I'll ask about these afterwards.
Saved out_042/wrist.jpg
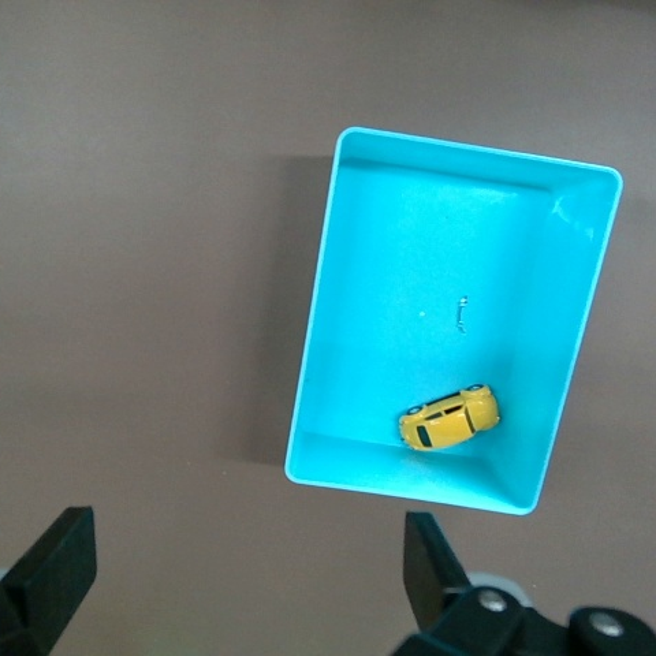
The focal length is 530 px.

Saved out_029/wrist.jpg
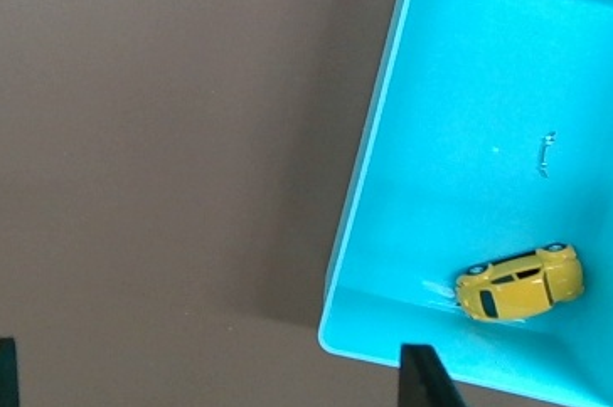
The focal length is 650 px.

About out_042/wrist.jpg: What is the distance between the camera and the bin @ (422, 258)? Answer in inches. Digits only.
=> 21.9
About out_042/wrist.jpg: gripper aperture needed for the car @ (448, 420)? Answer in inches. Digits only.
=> 1.9
